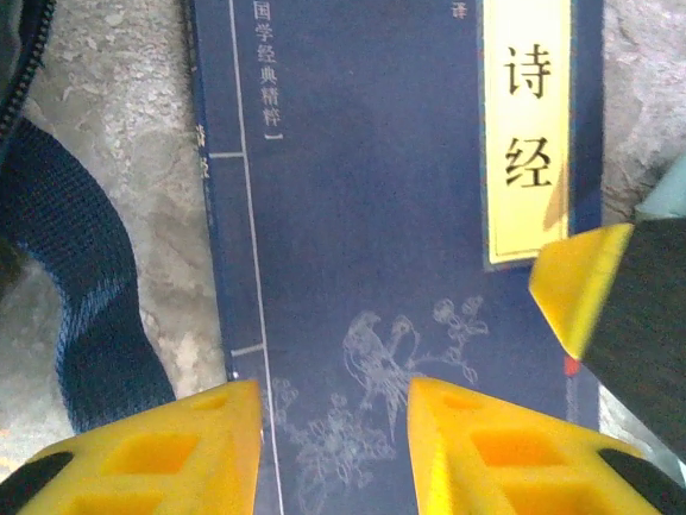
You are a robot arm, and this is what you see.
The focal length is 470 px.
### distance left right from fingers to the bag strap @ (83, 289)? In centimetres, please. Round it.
Looks like 6 centimetres left.

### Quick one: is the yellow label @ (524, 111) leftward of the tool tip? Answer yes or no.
no

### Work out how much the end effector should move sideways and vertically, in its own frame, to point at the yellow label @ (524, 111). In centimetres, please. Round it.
Go 6 centimetres right and 4 centimetres up.

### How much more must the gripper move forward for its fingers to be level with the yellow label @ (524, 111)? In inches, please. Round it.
Around 3 inches forward.

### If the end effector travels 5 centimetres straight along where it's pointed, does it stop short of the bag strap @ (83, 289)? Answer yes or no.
no

